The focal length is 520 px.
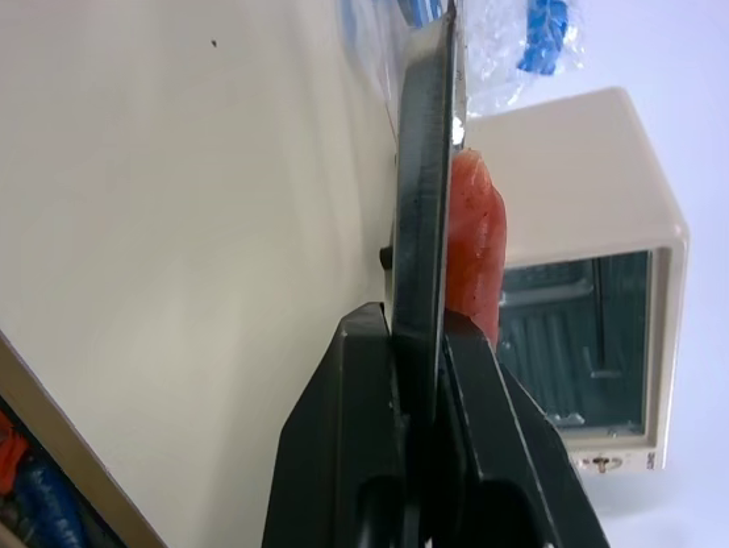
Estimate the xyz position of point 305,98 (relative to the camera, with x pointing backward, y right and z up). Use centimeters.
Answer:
(-27.5, -3.1, 9.3)

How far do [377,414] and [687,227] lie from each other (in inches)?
13.29

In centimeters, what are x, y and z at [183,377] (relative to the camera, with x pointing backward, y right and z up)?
(-17.0, -6.0, -3.4)

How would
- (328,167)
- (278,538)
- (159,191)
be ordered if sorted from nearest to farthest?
(278,538), (159,191), (328,167)

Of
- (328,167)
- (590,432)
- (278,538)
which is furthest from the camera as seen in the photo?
(590,432)

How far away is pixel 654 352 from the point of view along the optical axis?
423 mm

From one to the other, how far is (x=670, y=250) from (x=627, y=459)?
0.828ft

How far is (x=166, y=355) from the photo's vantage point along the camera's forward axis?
163mm

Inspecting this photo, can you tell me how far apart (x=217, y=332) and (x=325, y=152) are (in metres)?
0.141

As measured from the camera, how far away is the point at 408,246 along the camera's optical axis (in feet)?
0.227

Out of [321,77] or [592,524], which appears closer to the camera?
[592,524]

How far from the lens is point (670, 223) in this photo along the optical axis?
328mm

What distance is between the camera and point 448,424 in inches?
2.51

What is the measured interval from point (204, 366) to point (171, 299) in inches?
1.12

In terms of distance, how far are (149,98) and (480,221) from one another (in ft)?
0.394

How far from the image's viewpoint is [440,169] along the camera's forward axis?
6.7 cm

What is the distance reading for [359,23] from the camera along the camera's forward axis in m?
0.365

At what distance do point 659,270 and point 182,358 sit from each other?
33.7cm

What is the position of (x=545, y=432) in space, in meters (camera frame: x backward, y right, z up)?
(-0.063, 0.022, -0.019)

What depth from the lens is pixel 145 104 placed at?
0.164 m

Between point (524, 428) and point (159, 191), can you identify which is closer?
point (524, 428)

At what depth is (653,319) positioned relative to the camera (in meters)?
0.404

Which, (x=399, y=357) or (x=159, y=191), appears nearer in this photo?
(x=399, y=357)
